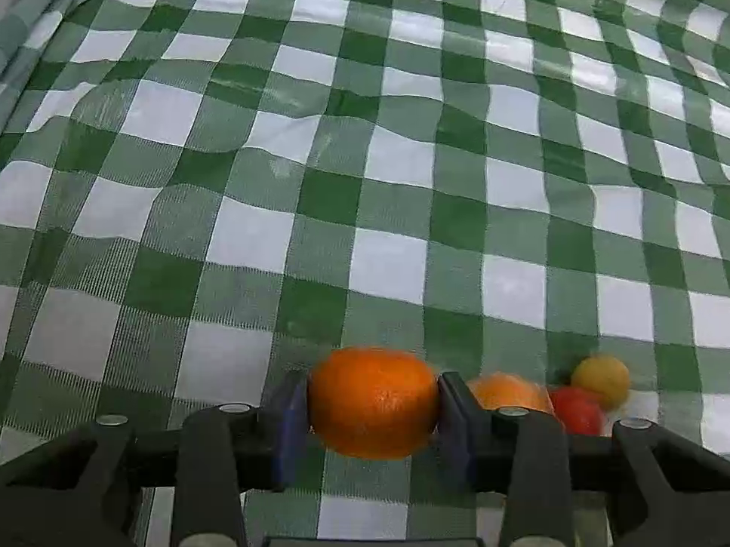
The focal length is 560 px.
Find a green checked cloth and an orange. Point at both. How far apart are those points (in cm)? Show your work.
Green checked cloth: at (528, 60), depth ≈ 34.0 cm
Orange: at (373, 401), depth ≈ 13.2 cm
Difference across the image ≈ 18.6 cm
Depth difference = 34.0 − 13.2 = 20.8 cm
Total distance = √(difference across the image² + depth difference²) = √(18.6² + 20.8²) = 27.9 cm
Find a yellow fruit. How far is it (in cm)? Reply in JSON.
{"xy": [603, 373], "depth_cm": 22.7}
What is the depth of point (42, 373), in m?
0.178
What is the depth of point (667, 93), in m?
0.356
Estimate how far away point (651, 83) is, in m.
0.358
